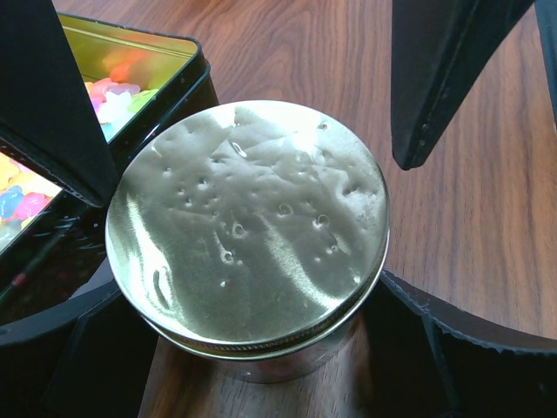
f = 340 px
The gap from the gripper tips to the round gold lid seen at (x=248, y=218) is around 5.8 cm.
